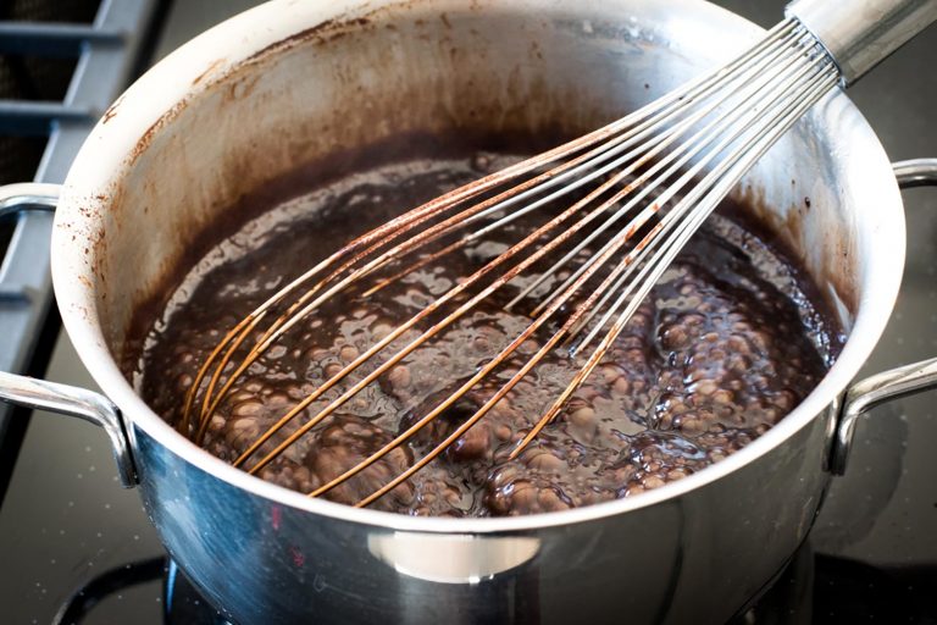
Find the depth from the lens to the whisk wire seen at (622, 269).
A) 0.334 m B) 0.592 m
A) 0.334 m
